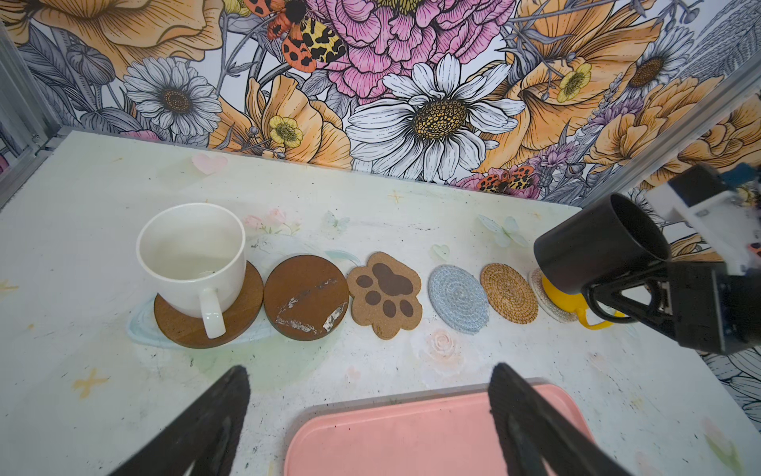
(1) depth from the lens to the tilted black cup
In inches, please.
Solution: roughly 11.4 inches
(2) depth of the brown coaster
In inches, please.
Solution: roughly 13.5 inches
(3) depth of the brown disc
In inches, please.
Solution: roughly 11.1 inches
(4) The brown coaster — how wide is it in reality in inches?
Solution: roughly 4.2 inches
